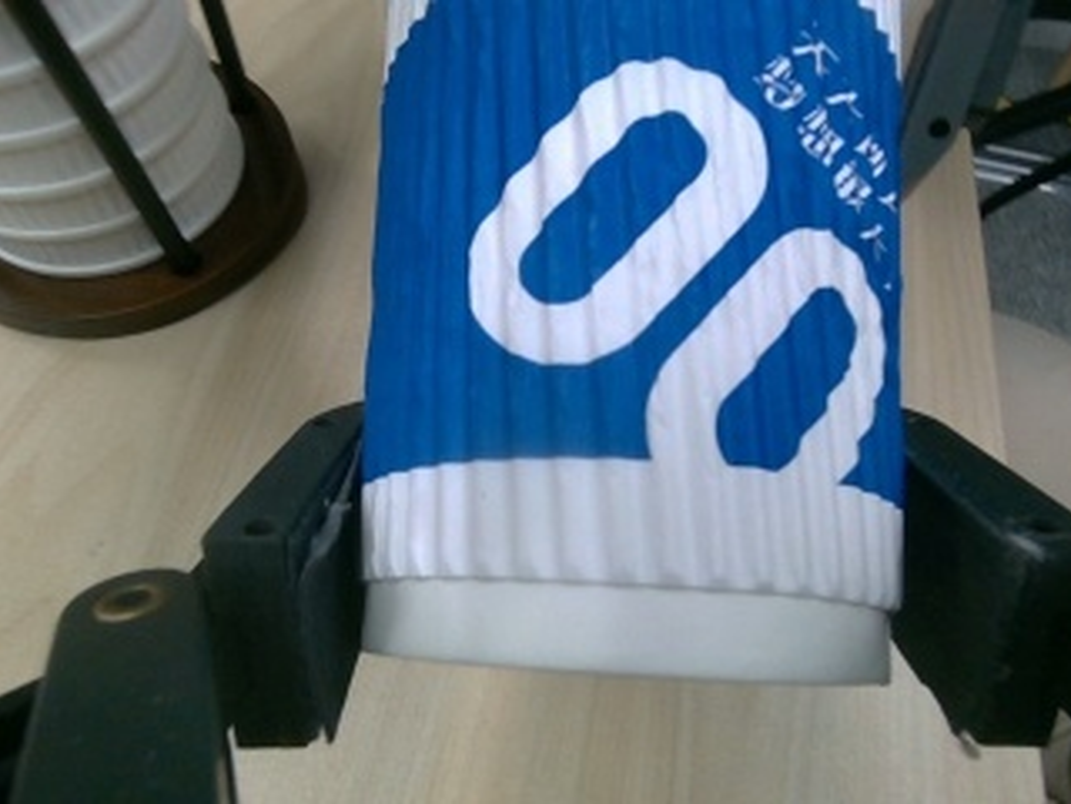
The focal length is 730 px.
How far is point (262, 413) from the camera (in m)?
0.196
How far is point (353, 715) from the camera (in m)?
0.163
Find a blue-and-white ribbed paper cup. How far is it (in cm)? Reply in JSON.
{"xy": [637, 463], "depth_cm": 6.0}
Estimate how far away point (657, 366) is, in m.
0.060
